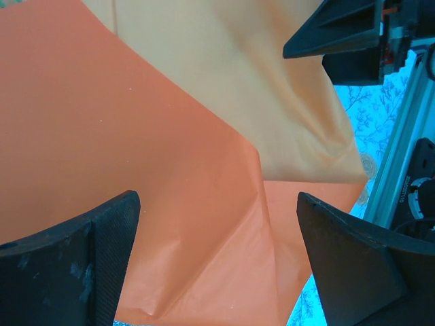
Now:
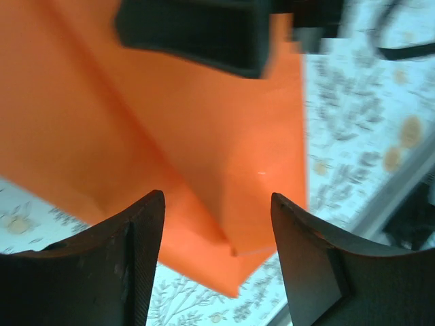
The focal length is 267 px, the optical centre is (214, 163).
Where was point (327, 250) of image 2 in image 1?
on the gripper
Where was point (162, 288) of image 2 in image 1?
out of view
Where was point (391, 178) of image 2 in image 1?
[367, 209]
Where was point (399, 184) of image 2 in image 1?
[379, 211]
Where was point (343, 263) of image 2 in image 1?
on the gripper
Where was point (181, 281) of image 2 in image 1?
out of view
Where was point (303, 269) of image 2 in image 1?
on the gripper
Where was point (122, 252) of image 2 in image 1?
on the gripper
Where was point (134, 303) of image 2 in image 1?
on the gripper
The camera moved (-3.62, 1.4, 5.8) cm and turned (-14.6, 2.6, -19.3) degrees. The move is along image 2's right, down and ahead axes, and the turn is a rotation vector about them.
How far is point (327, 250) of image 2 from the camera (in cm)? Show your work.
In image 1: it moves with the camera, so can't triangulate
Depth by eye ~ 7.1 cm
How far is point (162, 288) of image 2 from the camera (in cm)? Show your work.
In image 1: out of view, so can't triangulate
Depth by eye ~ 21.5 cm
